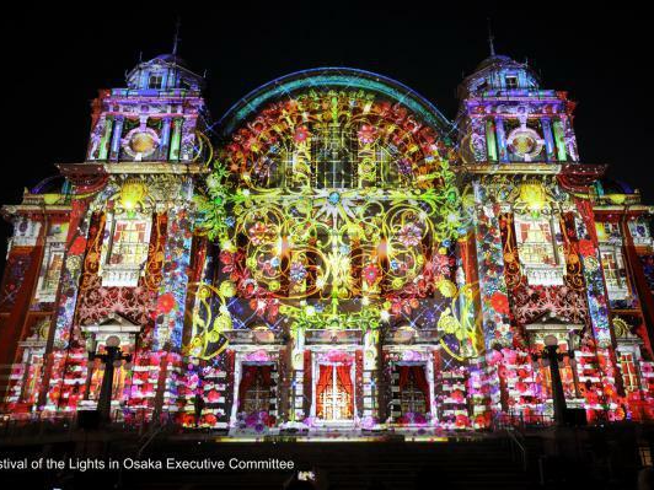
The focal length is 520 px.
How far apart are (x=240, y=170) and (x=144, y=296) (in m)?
7.50

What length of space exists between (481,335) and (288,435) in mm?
8856

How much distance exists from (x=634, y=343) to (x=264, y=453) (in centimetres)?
1748

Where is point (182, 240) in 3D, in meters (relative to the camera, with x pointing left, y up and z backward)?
(6.07, 0.21, -21.92)

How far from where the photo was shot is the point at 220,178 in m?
24.4

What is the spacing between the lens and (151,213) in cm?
2248

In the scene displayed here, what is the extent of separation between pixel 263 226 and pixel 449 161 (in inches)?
367

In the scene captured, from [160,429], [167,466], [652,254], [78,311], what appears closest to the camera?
[167,466]

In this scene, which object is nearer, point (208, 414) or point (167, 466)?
point (167, 466)

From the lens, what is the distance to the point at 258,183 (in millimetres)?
24893

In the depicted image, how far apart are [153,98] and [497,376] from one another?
1920cm

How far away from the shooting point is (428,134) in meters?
25.3

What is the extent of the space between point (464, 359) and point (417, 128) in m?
11.2

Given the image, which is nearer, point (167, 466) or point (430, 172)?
point (167, 466)

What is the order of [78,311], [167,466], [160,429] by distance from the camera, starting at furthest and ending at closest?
[78,311] > [160,429] > [167,466]

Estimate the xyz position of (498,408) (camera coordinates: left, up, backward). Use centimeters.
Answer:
(-650, -620, -1960)

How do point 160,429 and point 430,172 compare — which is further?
point 430,172

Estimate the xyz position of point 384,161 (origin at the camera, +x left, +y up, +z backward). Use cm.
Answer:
(-278, 407, -2523)

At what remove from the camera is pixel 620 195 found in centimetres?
2600

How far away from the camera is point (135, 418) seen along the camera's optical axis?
1846cm

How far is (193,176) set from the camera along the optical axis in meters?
22.9

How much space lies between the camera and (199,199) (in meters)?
23.7

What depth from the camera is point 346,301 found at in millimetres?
23006
